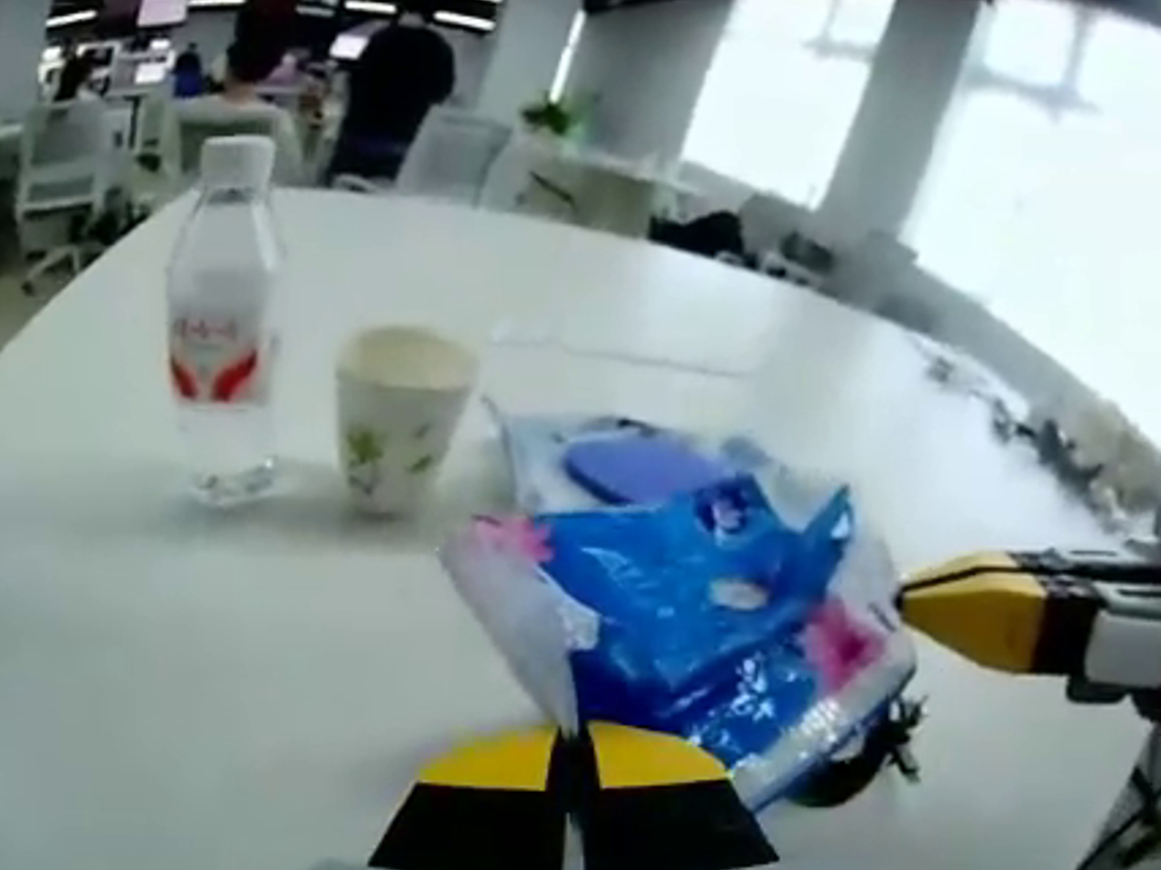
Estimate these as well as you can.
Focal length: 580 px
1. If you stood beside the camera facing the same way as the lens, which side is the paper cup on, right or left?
left
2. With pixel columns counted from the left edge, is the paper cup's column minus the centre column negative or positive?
negative
